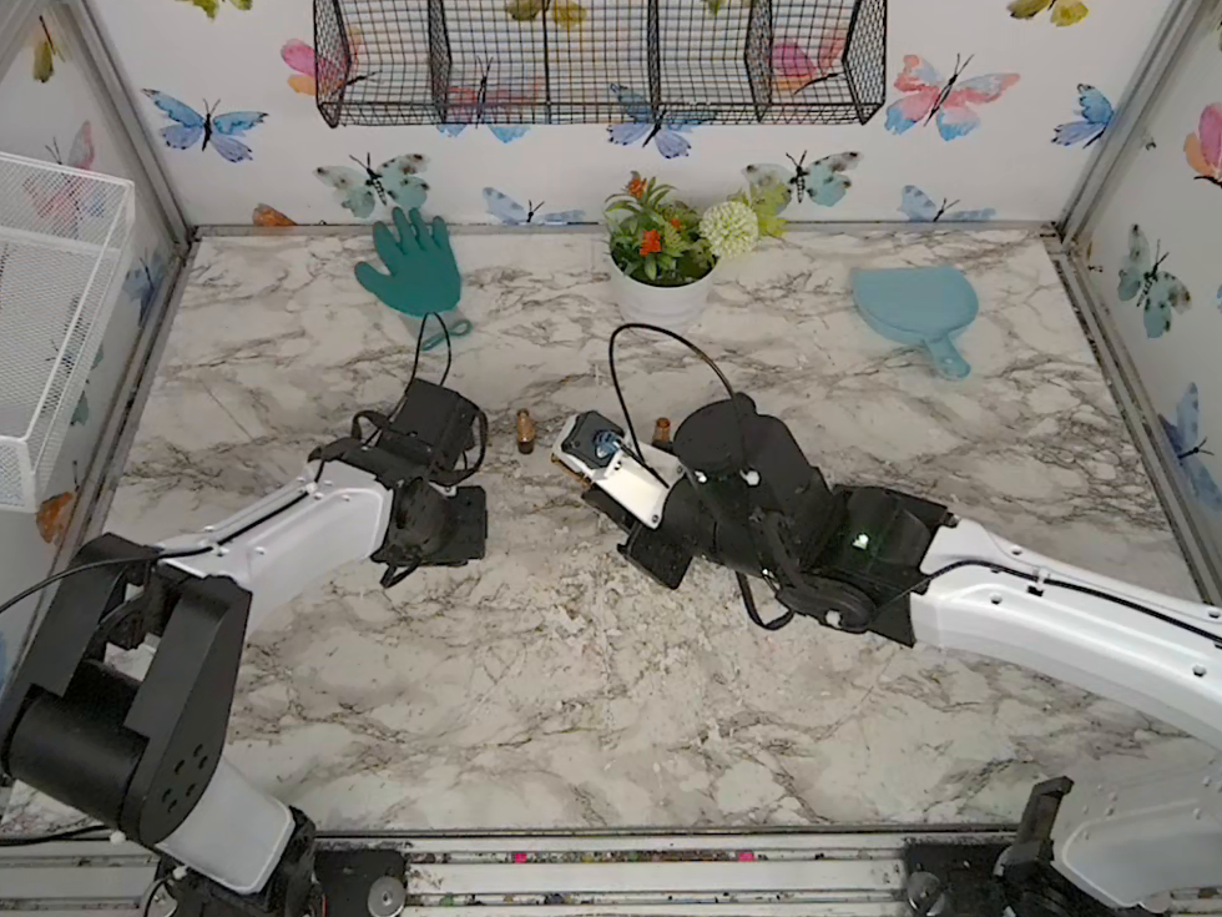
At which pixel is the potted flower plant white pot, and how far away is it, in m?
(665, 252), 1.006 m
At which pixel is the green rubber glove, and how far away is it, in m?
(419, 278), 1.189 m
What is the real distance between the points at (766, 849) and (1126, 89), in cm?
91.6
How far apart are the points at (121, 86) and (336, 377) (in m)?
0.415
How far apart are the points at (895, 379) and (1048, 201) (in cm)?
36.1
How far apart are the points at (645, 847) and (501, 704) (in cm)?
17.1
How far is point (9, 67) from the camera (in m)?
0.862
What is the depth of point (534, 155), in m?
1.198
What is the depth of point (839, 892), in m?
0.767
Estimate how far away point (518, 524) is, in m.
0.967
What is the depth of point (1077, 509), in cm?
98.3
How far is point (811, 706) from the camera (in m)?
0.855
